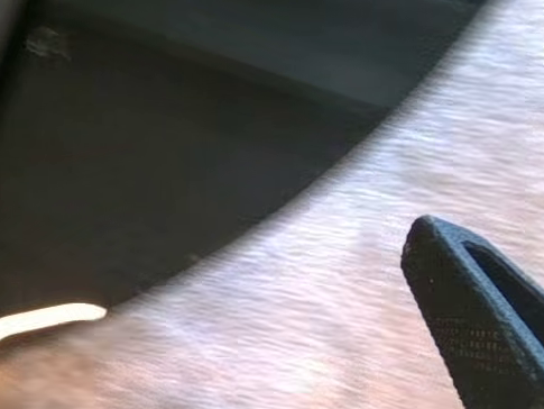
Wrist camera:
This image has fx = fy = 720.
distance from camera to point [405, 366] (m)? 0.788 metres
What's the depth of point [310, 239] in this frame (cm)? 80.2 centimetres
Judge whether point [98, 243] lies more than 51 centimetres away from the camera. no
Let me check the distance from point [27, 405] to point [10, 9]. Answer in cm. 50.2 centimetres
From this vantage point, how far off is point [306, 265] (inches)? 31.3 inches
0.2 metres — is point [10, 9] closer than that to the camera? no
